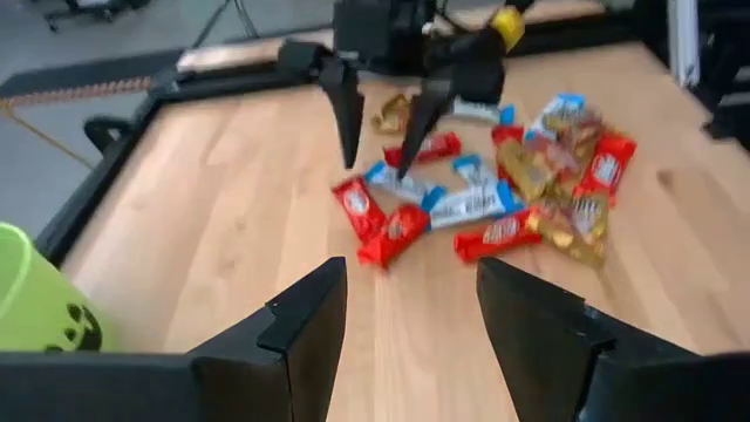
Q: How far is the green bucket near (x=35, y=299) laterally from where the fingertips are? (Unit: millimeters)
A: left 246 mm
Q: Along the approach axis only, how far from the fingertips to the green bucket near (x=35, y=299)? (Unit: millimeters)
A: 126 mm
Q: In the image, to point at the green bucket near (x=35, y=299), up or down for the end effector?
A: down
